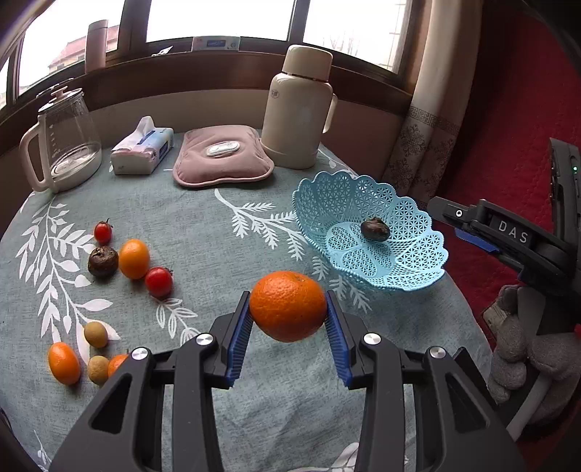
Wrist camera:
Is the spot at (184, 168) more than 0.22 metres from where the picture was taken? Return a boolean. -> True
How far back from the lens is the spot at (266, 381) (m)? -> 0.163 metres.
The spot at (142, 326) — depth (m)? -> 0.171 metres.
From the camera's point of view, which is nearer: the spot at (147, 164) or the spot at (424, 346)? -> The spot at (424, 346).
